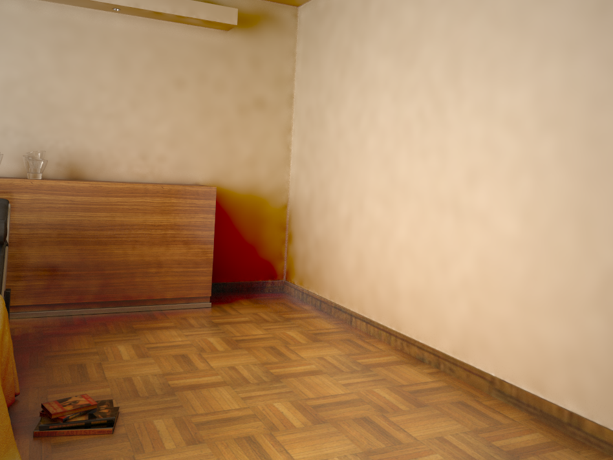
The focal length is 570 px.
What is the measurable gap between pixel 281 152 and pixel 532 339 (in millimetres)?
2849

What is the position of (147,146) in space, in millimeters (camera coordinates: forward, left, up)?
(4401, 1237, 648)

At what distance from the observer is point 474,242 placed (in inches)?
115

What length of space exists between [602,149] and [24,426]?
8.21 feet

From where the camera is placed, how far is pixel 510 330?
2.71 m

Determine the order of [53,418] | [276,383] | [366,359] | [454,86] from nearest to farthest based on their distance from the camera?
1. [53,418]
2. [276,383]
3. [454,86]
4. [366,359]

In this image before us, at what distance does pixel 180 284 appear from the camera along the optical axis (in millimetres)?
4189

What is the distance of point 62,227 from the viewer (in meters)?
3.80

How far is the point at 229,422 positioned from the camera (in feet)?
7.83

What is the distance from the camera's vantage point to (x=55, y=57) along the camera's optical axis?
13.3 feet

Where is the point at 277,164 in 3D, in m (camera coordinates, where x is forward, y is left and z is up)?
(4.89, 0.25, 0.57)

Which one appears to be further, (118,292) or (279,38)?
(279,38)

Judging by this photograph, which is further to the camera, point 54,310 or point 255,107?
point 255,107

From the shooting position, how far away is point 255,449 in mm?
2176

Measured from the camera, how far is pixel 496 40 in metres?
2.75

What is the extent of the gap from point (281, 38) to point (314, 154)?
1105 mm

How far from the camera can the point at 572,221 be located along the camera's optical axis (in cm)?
239

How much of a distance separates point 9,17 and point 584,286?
3952mm

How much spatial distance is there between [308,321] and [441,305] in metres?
1.17

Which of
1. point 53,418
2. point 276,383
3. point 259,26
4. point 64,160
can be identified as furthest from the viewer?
point 259,26

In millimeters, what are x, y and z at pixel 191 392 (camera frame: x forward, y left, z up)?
(2682, 526, -735)

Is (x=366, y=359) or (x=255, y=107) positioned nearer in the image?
(x=366, y=359)

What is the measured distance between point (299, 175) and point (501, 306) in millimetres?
2396
